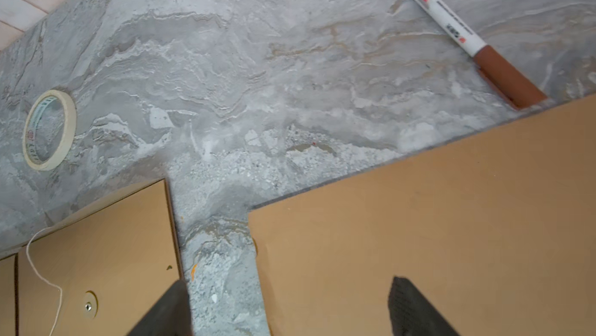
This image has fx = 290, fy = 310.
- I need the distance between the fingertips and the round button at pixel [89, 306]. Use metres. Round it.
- I estimate 0.30 m.
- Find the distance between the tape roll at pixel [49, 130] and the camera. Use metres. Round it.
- Approximately 0.37 m.
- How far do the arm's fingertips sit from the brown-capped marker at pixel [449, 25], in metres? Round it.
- I estimate 0.18 m.
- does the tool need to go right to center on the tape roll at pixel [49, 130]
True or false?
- false
